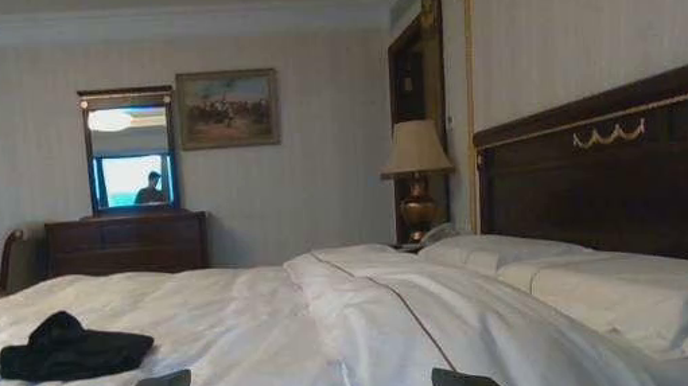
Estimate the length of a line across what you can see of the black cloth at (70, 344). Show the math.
Physical size ≈ 28.6 cm
Edge pixels: (2, 348), (152, 341)
Size in pixels = √((152 - 2)² + (348 - 341)²) = 150 px
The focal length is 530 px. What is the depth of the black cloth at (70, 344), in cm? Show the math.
Distance from the camera = focal length · physical size / size in pixels = 530 · 28.6 / 150 = 101.1 cm
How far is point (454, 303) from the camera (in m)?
0.964
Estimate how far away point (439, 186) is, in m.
3.245
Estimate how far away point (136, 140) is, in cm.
420.7
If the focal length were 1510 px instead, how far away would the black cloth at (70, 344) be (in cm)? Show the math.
Distance from the camera = focal length · physical size / size in pixels = 1510 · 28.6 / 150 = 287.9 cm
